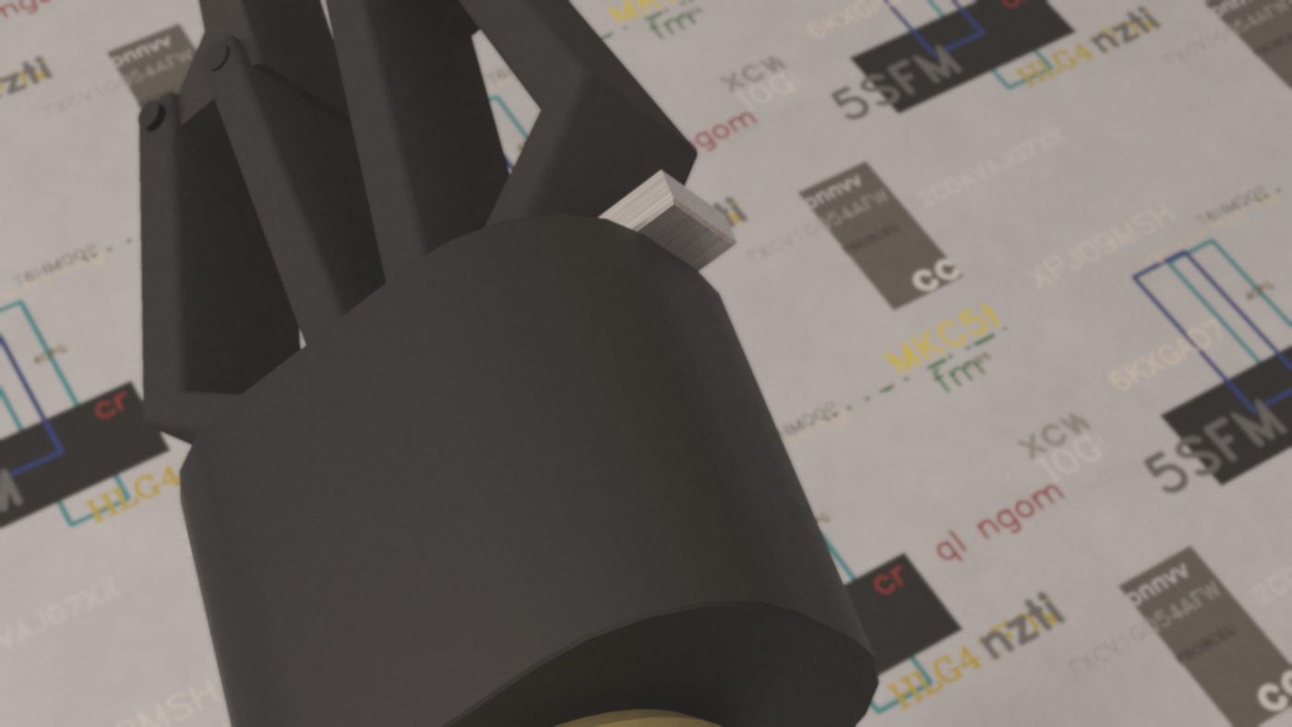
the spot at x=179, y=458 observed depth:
132.3cm
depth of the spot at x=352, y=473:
27.4cm
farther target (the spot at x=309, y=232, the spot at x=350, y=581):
the spot at x=309, y=232
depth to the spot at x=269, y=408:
28.7cm
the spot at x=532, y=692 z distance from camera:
25.1cm
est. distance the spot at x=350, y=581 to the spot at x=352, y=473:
1.4cm
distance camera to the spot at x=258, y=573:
27.8cm
